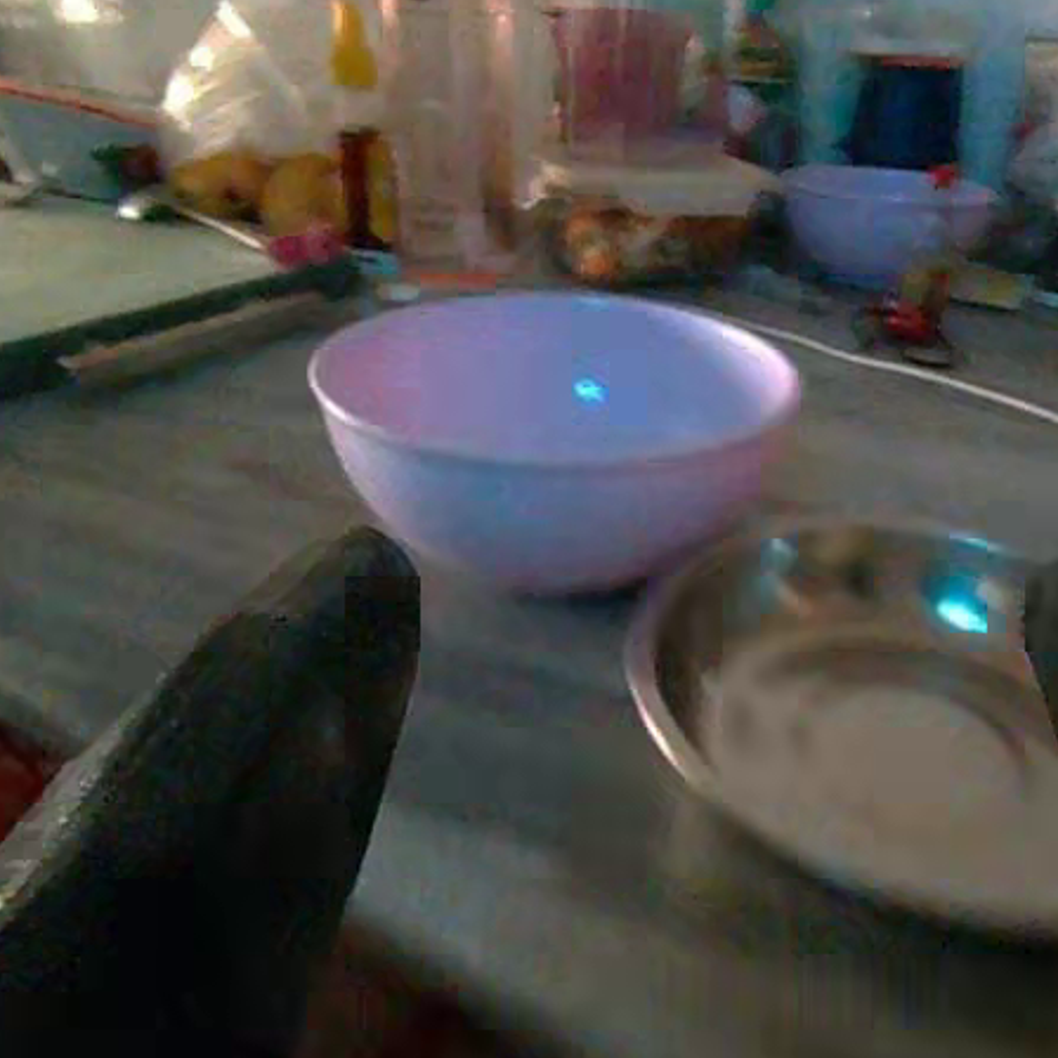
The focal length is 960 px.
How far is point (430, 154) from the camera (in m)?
0.57
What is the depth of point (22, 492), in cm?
33.9
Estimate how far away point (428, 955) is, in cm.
18.6
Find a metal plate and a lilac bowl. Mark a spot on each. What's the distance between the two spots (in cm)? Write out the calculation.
Metal plate: at (886, 714), depth ≈ 23.8 cm
Lilac bowl: at (553, 433), depth ≈ 36.3 cm
Gap across the image ≈ 12.5 cm
Depth gap = 36.3 − 23.8 = 12.5 cm
Total distance = √(gap across the image² + depth gap²) = √(12.5² + 12.5²) = 17.7 cm
